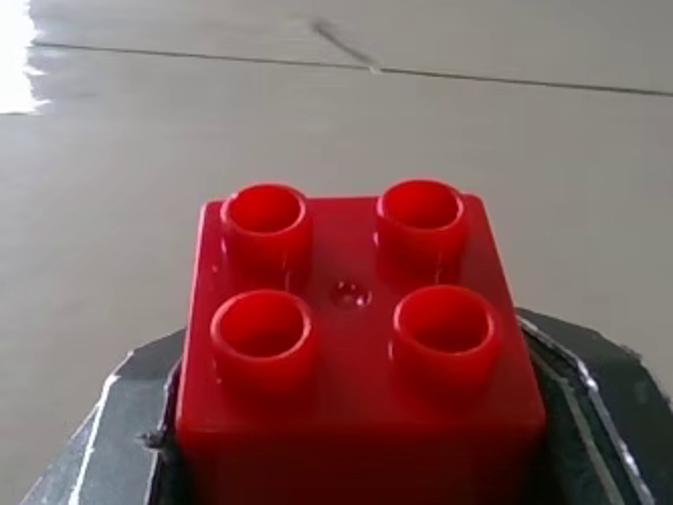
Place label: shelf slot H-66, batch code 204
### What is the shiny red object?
A toy building brick

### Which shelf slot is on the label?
H-66

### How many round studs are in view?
Four studs

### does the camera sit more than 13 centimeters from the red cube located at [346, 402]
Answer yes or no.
No

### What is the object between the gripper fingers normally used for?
It is normally used for building things by joining it with other pieces.

